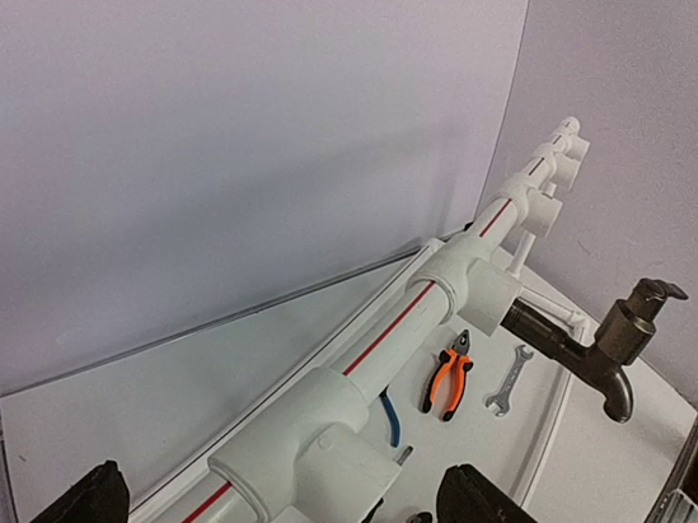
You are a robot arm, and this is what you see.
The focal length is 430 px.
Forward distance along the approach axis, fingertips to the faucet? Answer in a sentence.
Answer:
Along where the gripper points, the separation between its tips and the faucet is 0.086 meters.
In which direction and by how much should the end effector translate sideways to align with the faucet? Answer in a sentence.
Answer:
The lateral offset of the faucet from the gripper fingertips is 0.176 meters to the right.
